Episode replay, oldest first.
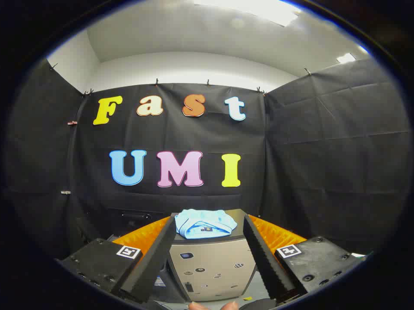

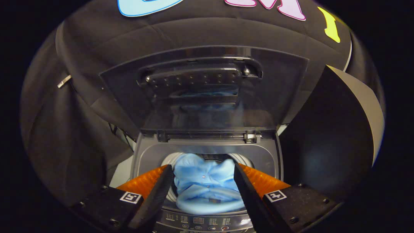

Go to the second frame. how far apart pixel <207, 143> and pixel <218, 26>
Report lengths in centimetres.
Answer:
44.2 cm
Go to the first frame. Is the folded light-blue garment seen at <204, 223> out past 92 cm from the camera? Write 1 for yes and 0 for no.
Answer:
0
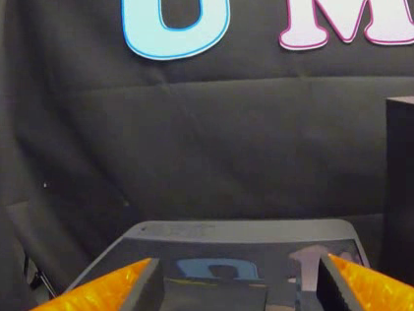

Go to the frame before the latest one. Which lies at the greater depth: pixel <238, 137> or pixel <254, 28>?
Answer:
My answer is pixel <254, 28>.
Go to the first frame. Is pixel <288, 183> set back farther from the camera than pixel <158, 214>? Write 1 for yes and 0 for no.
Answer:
1
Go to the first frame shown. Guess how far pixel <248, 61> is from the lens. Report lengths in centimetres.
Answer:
That's 141.8 cm.
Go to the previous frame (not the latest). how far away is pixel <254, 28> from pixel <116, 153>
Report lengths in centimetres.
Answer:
~142.2 cm
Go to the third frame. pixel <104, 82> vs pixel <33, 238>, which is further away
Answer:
It's pixel <33, 238>.
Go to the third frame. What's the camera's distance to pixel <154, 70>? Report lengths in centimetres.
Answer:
I'd say 63.4 cm.
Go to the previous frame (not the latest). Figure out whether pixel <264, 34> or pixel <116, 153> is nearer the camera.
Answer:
Pixel <264, 34> is the nearer one.
